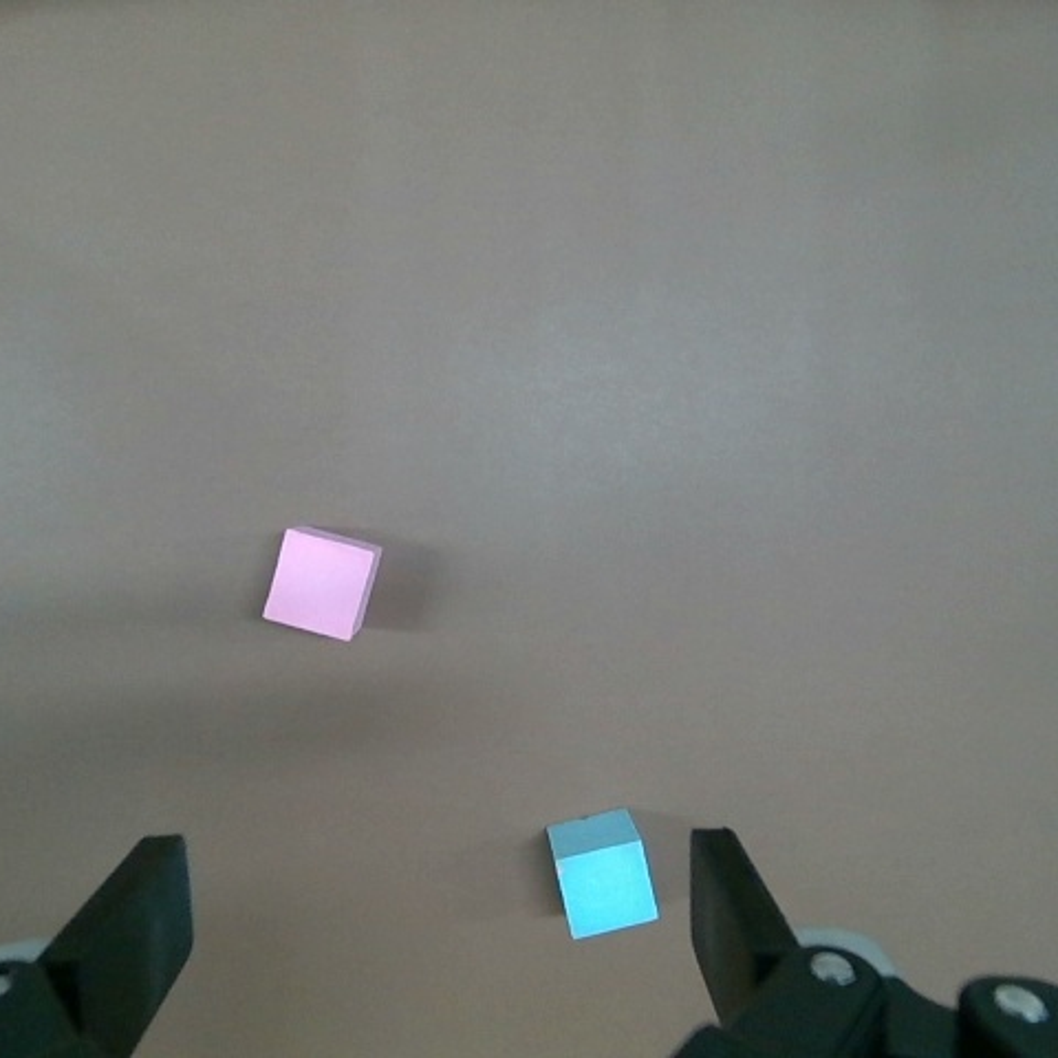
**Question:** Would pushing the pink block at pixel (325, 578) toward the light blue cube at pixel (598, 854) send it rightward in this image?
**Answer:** yes

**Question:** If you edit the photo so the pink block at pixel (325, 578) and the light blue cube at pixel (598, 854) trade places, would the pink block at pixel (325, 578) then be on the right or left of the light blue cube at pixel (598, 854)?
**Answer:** right

